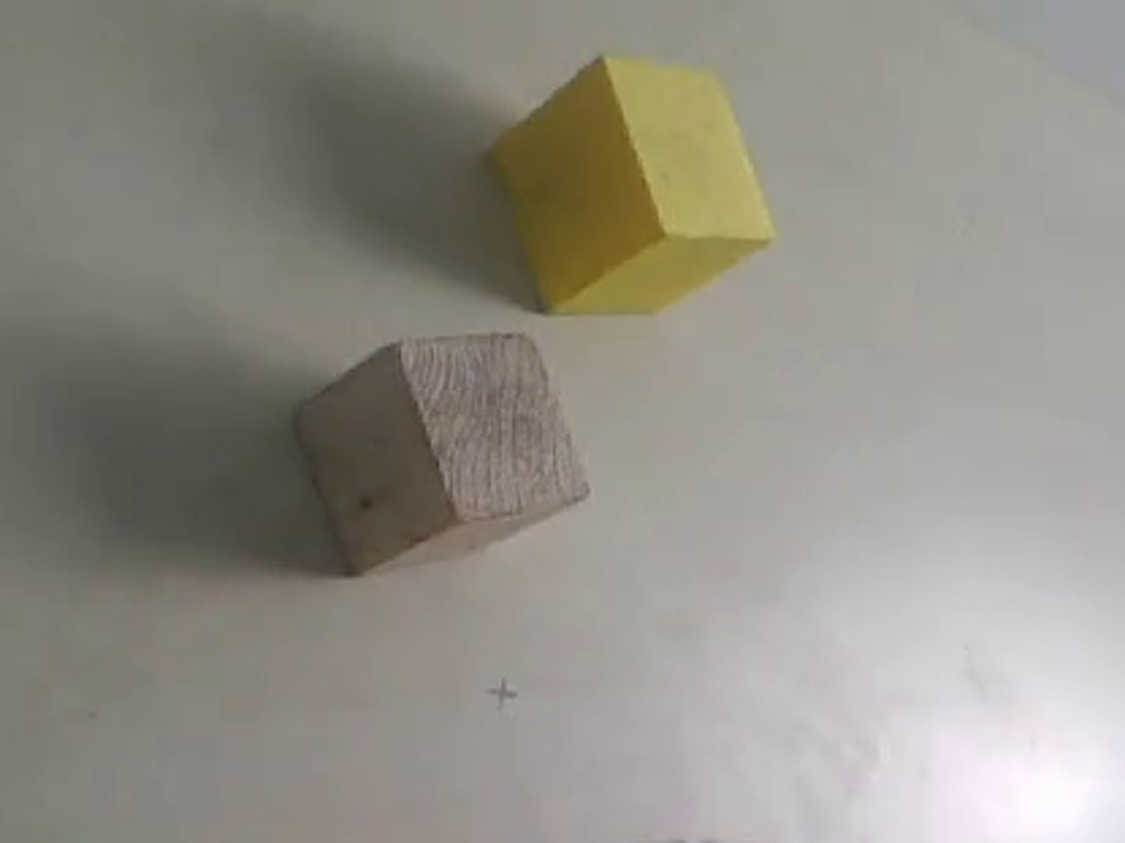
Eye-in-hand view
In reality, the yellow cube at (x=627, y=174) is 79 millimetres wide.
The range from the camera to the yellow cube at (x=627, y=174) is 409 millimetres.
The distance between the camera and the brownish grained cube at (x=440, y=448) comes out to 330 millimetres.
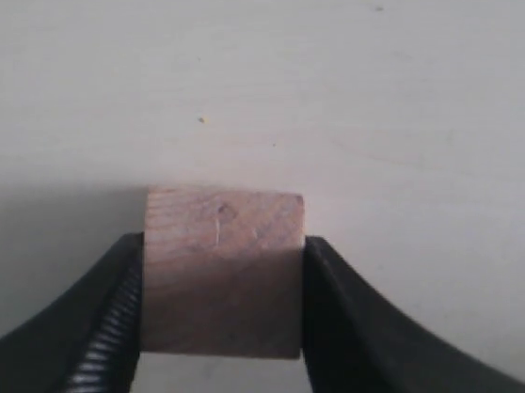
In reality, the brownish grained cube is 36 millimetres wide.
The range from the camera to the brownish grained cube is 108 millimetres.
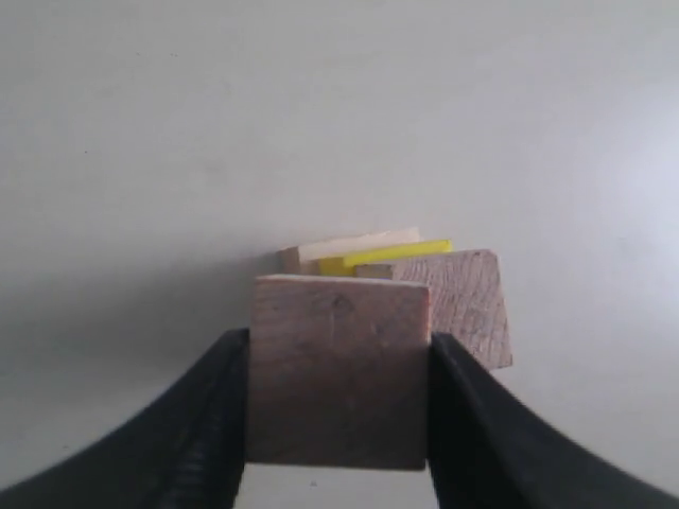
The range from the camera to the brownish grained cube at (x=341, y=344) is 108 millimetres.
